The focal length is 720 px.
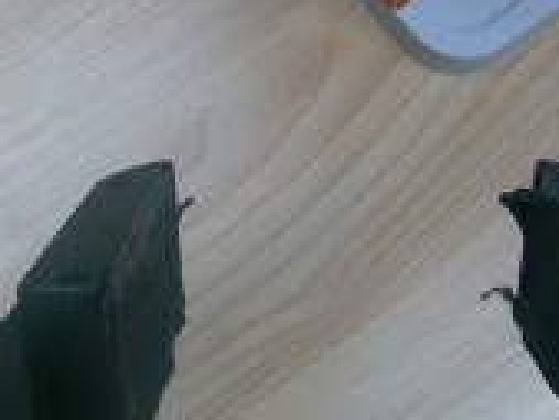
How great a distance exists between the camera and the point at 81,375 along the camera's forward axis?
0.261 ft

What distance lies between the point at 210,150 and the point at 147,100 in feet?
0.087

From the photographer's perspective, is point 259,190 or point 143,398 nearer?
point 143,398

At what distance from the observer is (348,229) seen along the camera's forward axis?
0.227 meters

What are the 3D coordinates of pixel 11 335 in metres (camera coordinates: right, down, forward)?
(-0.028, 0.013, 0.076)

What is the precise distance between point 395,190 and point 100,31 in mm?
110

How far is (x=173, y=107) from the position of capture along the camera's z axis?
235 millimetres

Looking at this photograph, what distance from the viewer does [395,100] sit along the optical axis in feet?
0.781

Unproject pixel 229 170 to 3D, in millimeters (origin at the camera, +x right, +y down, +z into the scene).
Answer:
(-16, -12, 230)

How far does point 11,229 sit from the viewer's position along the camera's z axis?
0.732 feet

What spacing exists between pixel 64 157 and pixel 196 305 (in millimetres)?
64

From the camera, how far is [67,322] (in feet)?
0.257

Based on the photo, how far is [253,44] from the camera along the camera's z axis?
242 millimetres

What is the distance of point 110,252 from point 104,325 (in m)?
0.011

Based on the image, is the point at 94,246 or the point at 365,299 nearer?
the point at 94,246

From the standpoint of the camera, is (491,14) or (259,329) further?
(491,14)

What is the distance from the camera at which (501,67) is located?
0.243 meters

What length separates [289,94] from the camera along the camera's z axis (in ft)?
0.780

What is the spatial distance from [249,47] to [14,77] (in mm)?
77

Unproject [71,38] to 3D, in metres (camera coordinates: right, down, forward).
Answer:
(-0.068, -0.056, 0.240)

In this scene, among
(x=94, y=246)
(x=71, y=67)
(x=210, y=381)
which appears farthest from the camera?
(x=71, y=67)

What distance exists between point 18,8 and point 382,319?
0.156 meters

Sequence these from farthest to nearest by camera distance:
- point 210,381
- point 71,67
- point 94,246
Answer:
point 71,67 → point 210,381 → point 94,246
